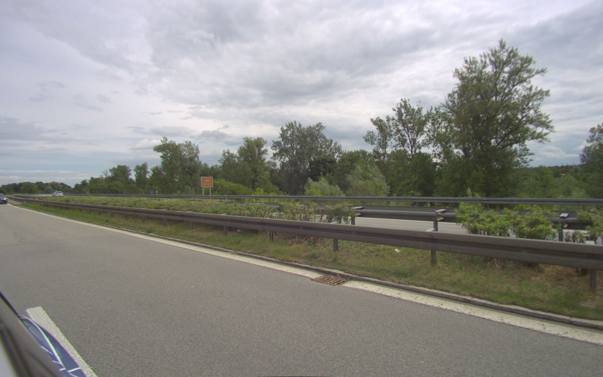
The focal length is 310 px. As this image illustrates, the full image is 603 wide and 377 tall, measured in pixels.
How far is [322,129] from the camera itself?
72904mm

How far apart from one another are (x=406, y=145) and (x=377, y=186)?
107ft

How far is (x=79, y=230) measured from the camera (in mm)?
12441

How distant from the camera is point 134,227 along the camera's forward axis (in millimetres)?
12229

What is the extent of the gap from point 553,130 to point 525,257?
42.1m

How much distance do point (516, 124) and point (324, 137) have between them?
127 feet

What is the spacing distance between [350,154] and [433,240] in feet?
155

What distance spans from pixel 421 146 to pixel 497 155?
22461mm

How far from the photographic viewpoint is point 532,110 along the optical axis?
35421mm

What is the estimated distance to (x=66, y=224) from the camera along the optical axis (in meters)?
14.6

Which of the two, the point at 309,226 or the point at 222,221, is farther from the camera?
the point at 222,221

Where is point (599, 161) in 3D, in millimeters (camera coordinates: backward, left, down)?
(-52232, -50496, -4270)

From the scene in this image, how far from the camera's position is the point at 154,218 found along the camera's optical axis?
14.0 meters

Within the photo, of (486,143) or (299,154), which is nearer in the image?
(486,143)

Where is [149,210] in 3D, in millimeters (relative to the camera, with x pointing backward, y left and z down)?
(-11795, 5548, 842)

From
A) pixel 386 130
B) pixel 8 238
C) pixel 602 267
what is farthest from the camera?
pixel 386 130

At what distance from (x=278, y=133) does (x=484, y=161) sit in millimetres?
40769

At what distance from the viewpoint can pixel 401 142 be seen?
58.6 m

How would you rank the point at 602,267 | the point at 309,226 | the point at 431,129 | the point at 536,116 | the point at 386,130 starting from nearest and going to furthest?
the point at 602,267 < the point at 309,226 < the point at 536,116 < the point at 431,129 < the point at 386,130

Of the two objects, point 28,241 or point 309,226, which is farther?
point 28,241

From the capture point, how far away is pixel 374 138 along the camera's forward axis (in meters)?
65.5

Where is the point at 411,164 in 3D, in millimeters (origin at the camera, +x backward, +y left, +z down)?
(-61960, -22713, -4426)

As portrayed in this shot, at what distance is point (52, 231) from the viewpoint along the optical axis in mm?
12298
